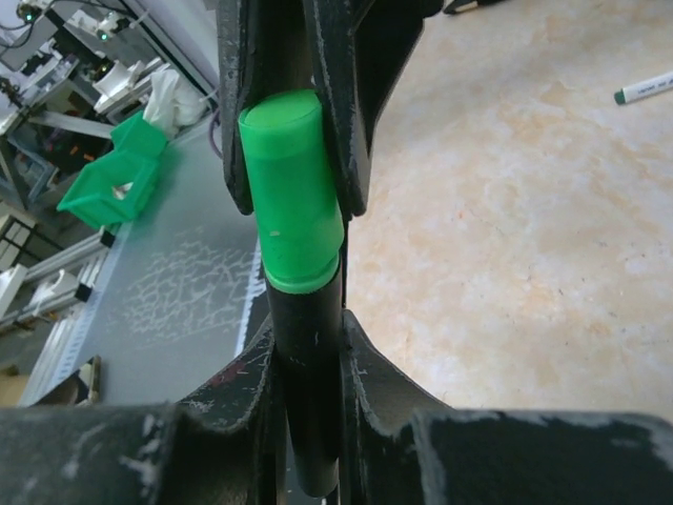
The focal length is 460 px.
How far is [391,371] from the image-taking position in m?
0.092

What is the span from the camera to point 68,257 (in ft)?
2.893

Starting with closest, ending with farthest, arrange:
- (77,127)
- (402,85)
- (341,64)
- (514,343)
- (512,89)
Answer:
(341,64) → (514,343) → (512,89) → (402,85) → (77,127)

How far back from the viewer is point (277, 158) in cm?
8.2

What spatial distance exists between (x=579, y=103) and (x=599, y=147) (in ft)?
0.217

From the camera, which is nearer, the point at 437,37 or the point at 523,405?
the point at 523,405

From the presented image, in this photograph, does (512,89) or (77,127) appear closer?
(512,89)

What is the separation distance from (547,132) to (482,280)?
170mm

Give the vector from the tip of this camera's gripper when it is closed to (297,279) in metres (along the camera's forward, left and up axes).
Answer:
(-0.056, 0.001, 0.016)

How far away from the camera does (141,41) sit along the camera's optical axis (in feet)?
4.397

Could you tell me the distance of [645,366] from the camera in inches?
11.47

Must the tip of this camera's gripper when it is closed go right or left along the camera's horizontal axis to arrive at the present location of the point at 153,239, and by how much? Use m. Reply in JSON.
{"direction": "left", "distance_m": 0.307}

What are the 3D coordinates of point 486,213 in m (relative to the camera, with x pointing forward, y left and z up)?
(0.428, -0.140, 0.037)

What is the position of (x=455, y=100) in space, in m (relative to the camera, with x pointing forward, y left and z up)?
(0.547, -0.143, 0.182)

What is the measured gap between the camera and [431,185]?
0.488 metres

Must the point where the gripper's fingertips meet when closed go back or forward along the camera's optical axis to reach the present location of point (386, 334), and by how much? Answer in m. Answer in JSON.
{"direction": "forward", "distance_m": 0.265}

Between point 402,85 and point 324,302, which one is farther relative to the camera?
point 402,85

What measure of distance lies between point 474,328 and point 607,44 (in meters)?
0.332

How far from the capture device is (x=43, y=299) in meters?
0.823

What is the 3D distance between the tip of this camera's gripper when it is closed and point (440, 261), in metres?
0.297

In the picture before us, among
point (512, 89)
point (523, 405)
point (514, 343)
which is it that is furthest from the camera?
point (512, 89)

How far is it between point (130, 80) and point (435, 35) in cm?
104.5

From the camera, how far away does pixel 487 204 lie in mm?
434

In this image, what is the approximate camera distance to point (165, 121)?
971mm

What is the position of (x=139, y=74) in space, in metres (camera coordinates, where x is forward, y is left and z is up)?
(1.374, 0.603, 0.545)

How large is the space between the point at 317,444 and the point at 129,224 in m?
0.840

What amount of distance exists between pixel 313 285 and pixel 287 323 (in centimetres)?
1.2
